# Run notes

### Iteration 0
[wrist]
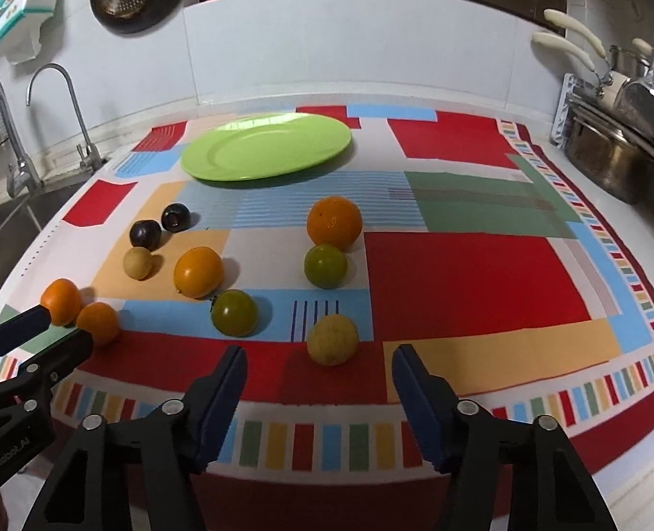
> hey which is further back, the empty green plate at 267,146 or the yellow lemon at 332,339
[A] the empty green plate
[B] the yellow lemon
A
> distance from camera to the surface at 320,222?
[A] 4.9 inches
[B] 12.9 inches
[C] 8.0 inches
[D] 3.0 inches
C

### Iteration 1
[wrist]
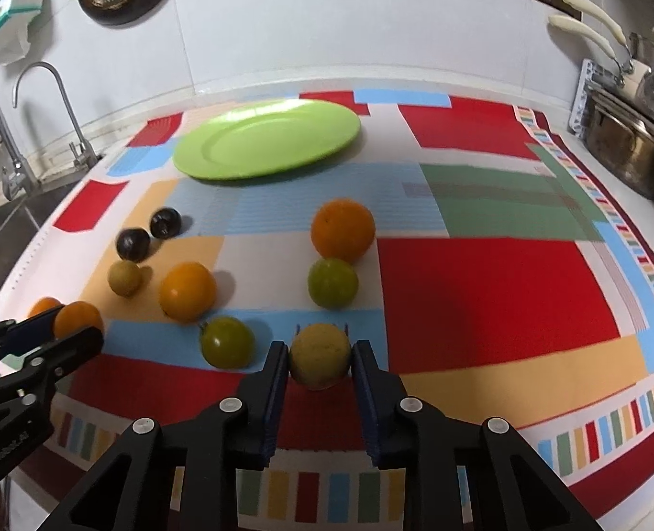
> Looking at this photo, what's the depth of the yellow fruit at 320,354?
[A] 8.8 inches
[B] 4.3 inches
B
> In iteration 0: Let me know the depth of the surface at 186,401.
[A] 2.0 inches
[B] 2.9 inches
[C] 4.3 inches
B

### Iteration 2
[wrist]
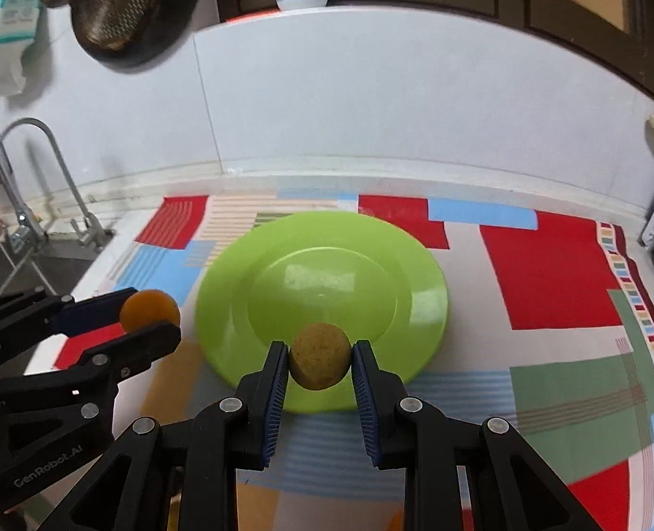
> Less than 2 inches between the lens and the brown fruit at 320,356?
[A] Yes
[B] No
B
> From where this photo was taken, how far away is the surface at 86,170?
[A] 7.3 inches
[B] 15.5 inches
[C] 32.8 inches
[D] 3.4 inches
B
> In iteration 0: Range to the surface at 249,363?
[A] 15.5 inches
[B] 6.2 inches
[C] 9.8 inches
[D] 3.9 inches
B
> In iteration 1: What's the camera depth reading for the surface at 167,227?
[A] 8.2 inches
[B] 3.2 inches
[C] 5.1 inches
A

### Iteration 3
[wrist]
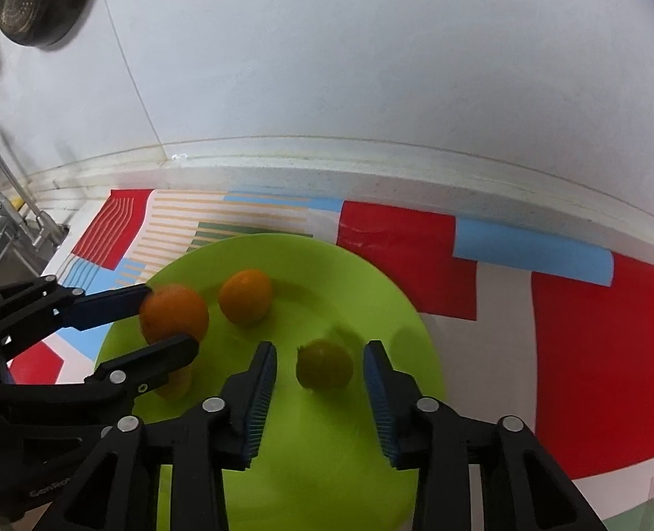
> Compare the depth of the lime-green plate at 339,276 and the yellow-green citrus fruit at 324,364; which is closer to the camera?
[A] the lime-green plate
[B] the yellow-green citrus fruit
B

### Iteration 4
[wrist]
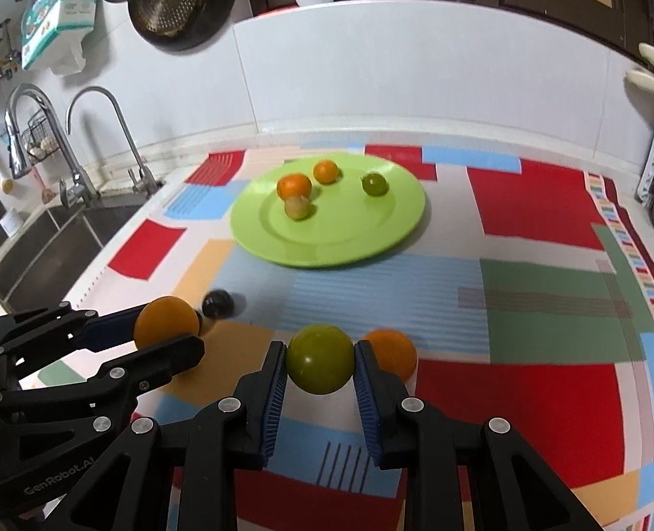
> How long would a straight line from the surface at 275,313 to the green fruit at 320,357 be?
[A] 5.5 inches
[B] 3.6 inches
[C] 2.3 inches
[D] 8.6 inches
A
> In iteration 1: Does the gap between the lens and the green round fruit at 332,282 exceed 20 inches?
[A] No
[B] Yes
A
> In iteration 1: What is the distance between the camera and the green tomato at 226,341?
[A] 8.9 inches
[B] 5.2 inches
B
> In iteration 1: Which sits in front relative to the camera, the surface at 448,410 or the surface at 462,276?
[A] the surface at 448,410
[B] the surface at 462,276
A
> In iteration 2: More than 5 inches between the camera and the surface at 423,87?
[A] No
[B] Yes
B
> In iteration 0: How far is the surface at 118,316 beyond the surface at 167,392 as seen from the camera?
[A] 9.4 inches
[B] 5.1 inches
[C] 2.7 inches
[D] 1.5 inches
D
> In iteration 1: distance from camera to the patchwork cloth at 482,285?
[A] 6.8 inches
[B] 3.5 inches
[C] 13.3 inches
A
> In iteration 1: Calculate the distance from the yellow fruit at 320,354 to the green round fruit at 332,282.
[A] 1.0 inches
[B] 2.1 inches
B
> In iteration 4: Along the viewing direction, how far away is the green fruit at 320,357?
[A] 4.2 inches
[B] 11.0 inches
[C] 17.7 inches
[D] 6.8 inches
A
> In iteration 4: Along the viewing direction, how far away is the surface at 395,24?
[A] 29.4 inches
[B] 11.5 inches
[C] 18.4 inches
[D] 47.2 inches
B
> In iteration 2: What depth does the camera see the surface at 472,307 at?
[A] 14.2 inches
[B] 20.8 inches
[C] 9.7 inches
C
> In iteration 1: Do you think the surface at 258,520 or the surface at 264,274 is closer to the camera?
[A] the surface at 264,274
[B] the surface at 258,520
B
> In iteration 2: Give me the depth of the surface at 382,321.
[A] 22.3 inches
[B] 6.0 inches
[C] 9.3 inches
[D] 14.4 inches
C
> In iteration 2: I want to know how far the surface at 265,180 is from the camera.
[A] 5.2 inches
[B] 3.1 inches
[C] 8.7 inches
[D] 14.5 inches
D
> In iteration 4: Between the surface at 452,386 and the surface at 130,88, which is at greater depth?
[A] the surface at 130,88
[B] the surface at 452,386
A
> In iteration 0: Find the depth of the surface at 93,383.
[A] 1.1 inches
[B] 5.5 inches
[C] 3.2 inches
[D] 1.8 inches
B
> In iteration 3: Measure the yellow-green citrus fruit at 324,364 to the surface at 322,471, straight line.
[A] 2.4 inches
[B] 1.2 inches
A
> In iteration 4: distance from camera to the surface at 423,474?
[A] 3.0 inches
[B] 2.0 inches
B
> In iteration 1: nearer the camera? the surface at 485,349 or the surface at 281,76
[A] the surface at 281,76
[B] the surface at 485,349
B
